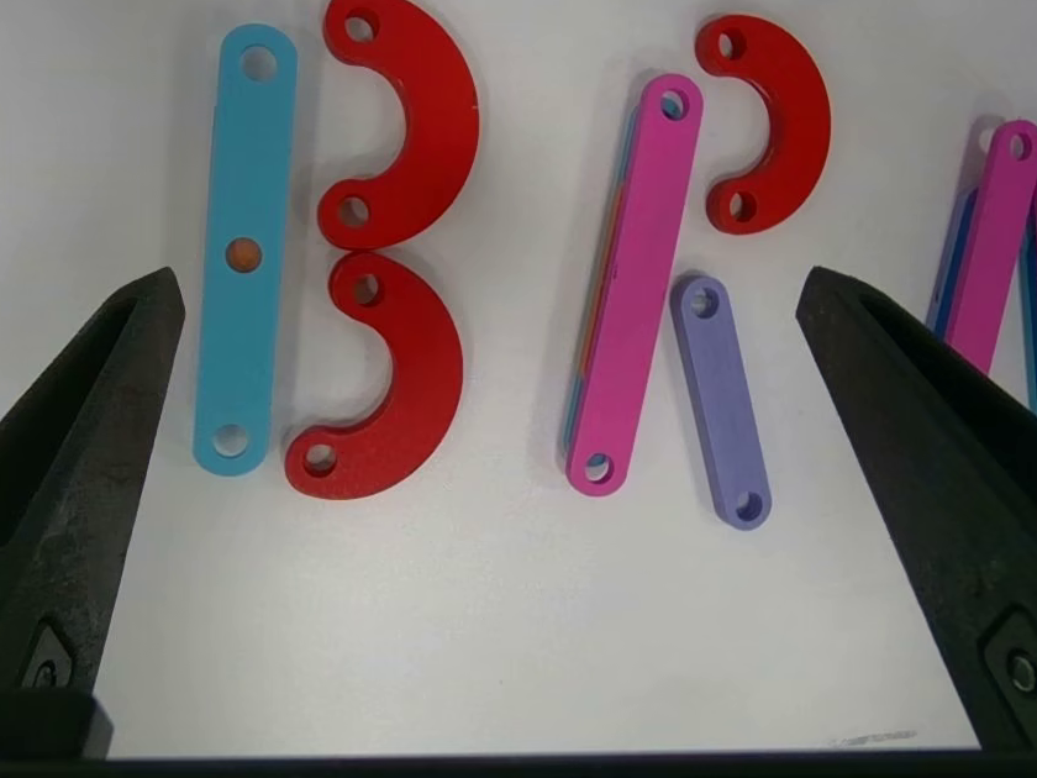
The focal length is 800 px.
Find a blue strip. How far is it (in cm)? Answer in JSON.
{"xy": [253, 112], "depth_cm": 20.9}
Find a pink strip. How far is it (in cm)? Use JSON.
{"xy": [654, 187], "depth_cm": 24.2}
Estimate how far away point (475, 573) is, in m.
0.250
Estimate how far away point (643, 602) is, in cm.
26.6
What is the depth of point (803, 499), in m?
0.278
